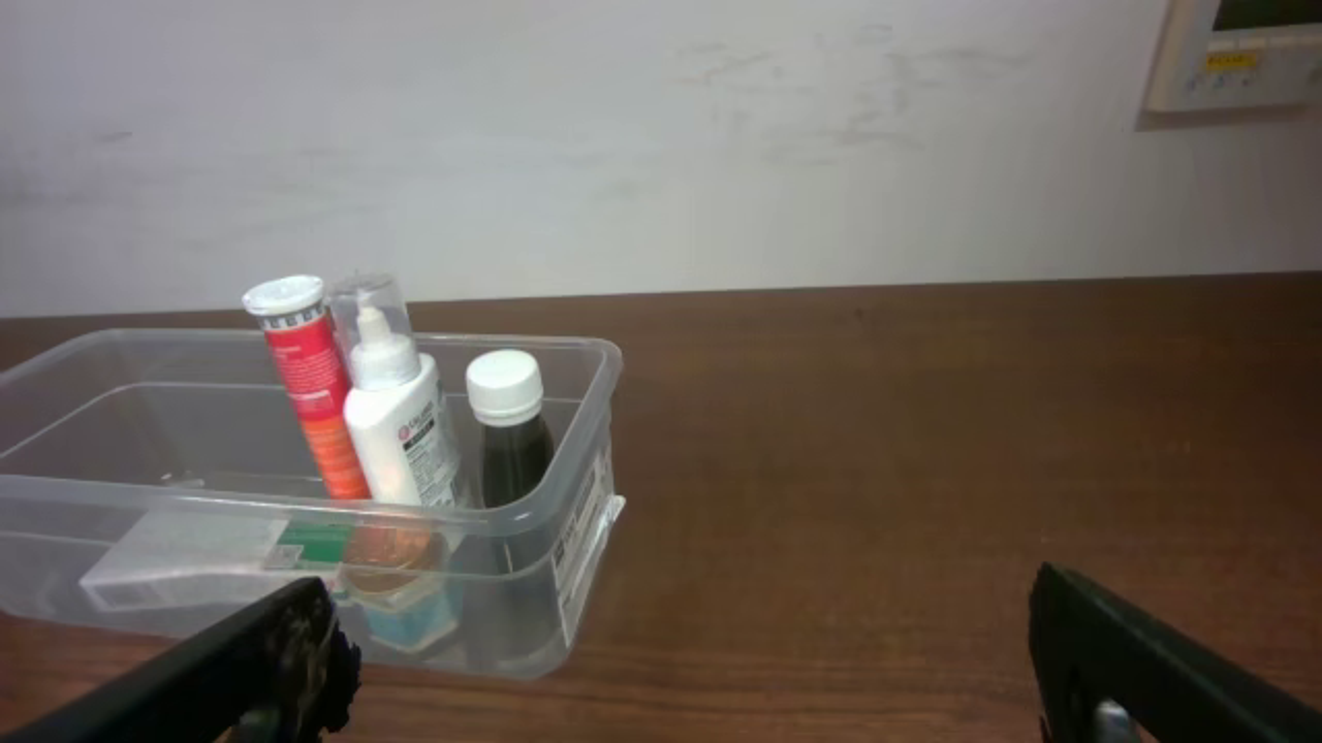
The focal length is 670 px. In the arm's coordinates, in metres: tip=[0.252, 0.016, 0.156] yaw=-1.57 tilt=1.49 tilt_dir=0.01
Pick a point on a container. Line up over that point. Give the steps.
Container: at (172, 514)
Where the gripper would land: below the picture
Error right in the picture ≈ -0.195 m
Error up in the picture ≈ 0.130 m
Picture right, in the arm's axes = (cos(yaw), sin(yaw)) = (cos(-1.57), sin(-1.57)) = (0.001, -1.000)
Picture up, in the arm's axes = (-sin(yaw), cos(yaw)) = (1.000, 0.001)
Move = error right × picture right + error up × picture up = -0.195 × (0.001, -1.000) + 0.130 × (1.000, 0.001) = (0.130, 0.195) m
Goal = tip + move = (0.252, 0.016) + (0.130, 0.195) = (0.382, 0.211) m
Length of the move = √(0.130² + 0.195²) = 0.234 m
Lined up to begin with (within 0.02 m)? 0.234 ≥ 0.02, so no
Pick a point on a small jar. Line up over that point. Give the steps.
Small jar: at (401, 589)
Where the gripper would land: below the picture
Error right in the picture ≈ -0.108 m
Error up in the picture ≈ 0.119 m
Picture right, in the arm's axes = (cos(yaw), sin(yaw)) = (cos(-1.57), sin(-1.57)) = (0.001, -1.000)
Picture up, in the arm's axes = (-sin(yaw), cos(yaw)) = (1.000, 0.001)
Move = error right × picture right + error up × picture up = -0.108 × (0.001, -1.000) + 0.119 × (1.000, 0.001) = (0.119, 0.108) m
Goal = tip + move = (0.252, 0.016) + (0.119, 0.108) = (0.371, 0.124) m
Length of the move = √(0.119² + 0.108²) = 0.161 m
Lined up to begin with (within 0.02 m)? 0.161 ≥ 0.02, so no
